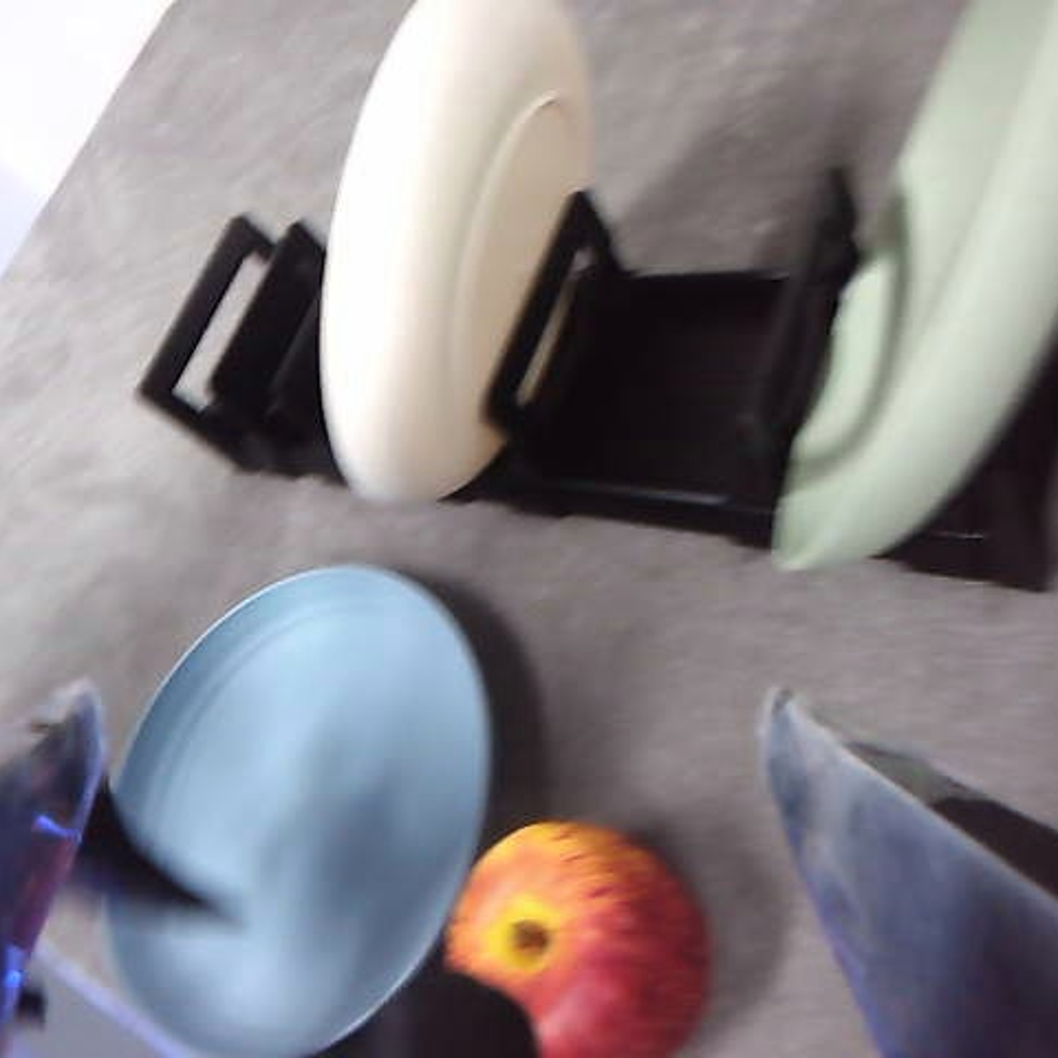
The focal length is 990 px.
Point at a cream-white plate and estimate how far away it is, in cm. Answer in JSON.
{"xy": [441, 245], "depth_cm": 29.7}
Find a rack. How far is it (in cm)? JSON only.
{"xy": [684, 422], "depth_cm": 40.3}
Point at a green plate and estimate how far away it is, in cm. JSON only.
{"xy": [948, 289], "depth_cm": 19.7}
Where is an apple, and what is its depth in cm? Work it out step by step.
Location: (585, 929)
Endpoints: (446, 938), (708, 938)
Span in the image = 708 - 446 = 262 px
True span ≈ 7.7 cm
Depth = focal length * true span / span in the image = 990 * 7.7 / 262 = 29.1 cm
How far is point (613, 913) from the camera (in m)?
0.271
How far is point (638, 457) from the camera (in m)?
0.407
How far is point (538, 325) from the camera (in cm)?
38.5
